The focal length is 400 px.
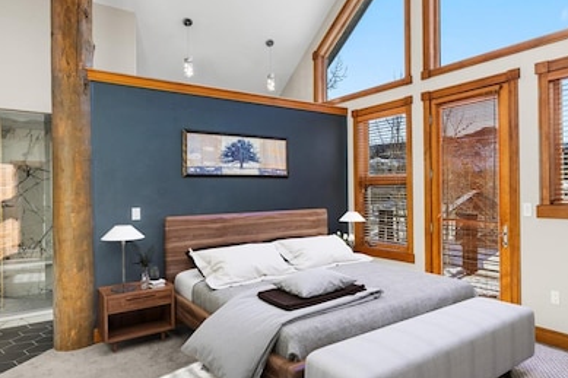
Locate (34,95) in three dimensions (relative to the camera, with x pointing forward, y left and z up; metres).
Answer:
(4.61, 2.52, 0.97)

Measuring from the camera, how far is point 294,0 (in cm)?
551

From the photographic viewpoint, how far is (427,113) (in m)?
4.27

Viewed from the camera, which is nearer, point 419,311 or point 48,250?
point 419,311

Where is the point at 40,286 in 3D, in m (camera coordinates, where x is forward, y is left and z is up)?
(4.80, 2.56, -1.06)

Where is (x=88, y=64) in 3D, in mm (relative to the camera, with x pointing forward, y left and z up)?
(3967, 1723, 1126)

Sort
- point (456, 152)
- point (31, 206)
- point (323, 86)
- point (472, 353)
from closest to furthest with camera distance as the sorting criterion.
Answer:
point (472, 353) < point (456, 152) < point (31, 206) < point (323, 86)

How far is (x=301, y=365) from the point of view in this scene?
2.26 metres

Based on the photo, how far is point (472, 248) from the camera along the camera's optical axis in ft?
12.7

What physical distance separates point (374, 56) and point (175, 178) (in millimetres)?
2925

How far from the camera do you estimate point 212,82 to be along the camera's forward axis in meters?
6.33

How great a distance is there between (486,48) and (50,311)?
5317 mm

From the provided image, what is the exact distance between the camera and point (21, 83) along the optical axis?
457 centimetres

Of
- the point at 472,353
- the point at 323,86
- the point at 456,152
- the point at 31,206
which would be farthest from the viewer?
the point at 323,86

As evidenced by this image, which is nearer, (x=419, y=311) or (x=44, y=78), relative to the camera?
(x=419, y=311)

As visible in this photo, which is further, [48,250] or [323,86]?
[323,86]

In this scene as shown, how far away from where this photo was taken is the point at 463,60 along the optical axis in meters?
3.87

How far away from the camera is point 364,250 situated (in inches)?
204

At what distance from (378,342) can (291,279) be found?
907mm

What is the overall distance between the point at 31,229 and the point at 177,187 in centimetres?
174

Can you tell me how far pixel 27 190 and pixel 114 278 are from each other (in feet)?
5.19

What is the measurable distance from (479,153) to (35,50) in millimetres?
4683

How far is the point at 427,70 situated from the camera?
4.26 m
